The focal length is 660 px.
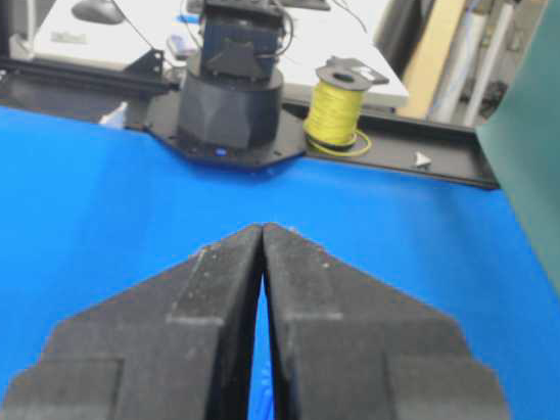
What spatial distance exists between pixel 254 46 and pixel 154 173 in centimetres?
17.0

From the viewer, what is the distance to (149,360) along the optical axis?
0.275 ft

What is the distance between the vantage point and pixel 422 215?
68.9 cm

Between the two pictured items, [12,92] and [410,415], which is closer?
[410,415]

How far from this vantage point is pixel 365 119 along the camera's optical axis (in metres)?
0.89

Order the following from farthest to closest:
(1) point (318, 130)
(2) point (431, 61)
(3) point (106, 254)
(2) point (431, 61)
(1) point (318, 130)
(3) point (106, 254)

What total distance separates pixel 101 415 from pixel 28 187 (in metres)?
0.62

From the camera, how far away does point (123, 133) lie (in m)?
0.78

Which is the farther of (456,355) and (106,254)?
(106,254)

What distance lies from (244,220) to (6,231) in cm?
21.8

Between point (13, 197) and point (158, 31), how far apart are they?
0.62 meters

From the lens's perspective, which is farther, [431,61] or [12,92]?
[431,61]

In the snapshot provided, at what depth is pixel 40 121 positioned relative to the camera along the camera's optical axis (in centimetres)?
78.0

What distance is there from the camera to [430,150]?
856 mm

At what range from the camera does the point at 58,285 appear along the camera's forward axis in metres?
0.53

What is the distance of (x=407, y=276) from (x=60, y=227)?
0.32m

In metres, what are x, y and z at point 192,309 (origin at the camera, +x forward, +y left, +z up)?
(0.100, 0.013, -0.015)

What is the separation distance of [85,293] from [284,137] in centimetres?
34.4

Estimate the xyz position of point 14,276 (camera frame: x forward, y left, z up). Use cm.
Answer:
(53.5, 21.5, -5.4)

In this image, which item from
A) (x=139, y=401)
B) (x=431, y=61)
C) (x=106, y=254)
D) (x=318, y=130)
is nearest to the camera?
(x=139, y=401)

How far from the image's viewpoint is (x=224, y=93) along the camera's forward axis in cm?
70.9

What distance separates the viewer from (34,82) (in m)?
0.93

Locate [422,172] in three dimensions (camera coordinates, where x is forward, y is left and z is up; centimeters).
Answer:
(78.1, -16.7, 4.4)
